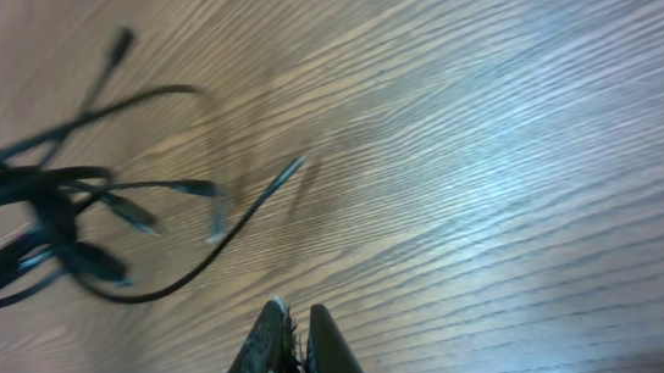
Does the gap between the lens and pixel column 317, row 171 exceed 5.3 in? yes
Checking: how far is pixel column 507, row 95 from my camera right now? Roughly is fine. 10 in
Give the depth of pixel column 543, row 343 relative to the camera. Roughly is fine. 10 in
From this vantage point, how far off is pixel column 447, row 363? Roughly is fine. 11 in
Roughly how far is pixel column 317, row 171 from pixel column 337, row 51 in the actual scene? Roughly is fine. 4 in
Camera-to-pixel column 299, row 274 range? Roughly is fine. 13 in
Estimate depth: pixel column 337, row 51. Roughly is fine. 13 in
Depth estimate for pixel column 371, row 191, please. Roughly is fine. 12 in
